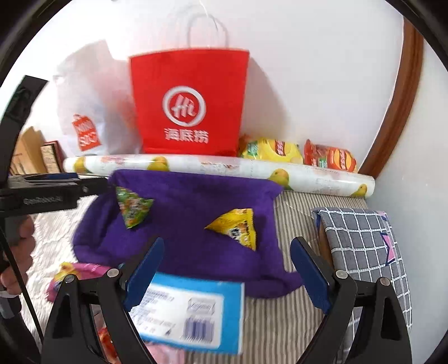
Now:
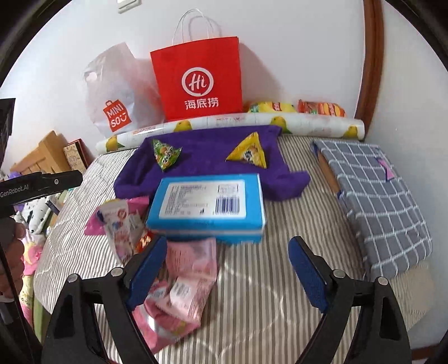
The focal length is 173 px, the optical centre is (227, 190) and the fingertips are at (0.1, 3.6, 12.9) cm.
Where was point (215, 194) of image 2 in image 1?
[185, 312]
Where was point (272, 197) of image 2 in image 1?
[256, 295]
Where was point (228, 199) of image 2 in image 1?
[201, 323]
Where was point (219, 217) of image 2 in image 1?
[188, 343]
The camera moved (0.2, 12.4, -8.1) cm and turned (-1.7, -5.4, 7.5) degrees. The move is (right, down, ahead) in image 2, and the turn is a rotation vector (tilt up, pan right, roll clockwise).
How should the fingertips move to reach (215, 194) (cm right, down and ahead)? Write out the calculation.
Match in image 1: (185, 312)
Lens distortion: too large to triangulate
Depth by eye ≈ 23.3 cm
Right of the camera = (x - centre x) × depth / focal length = (215 - 227) × 23.3 / 173 = -1.6 cm
Down from the camera = (y - centre y) × depth / focal length = (194 - 190) × 23.3 / 173 = 0.5 cm
Offset = (right, down, depth) - fingertips = (-1.6, 0.5, 23.3) - (0.1, 3.6, 12.9) = (-1.7, -3.1, 10.4) cm
Would closing now pinch that exact spot? no
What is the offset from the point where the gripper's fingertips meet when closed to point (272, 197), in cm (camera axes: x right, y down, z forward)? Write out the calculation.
Match in image 1: (256, 295)
Lens distortion: too large to triangulate
Depth by eye ≈ 28.8 cm
Right of the camera ≈ 7.7 cm
Down from the camera ≈ 1.2 cm
Offset = (right, down, depth) - fingertips = (7.7, 1.2, 28.8) - (0.1, 3.6, 12.9) = (7.6, -2.4, 15.9) cm
Would closing now pinch that exact spot? no
